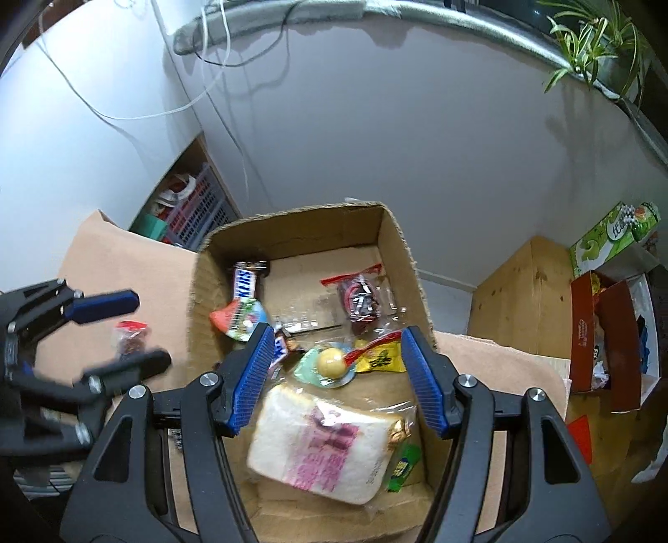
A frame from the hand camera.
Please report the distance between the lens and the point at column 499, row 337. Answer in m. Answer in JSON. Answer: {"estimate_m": 0.594}
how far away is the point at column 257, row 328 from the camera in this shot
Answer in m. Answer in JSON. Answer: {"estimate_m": 0.108}
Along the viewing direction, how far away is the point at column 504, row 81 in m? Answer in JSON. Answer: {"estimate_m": 0.264}
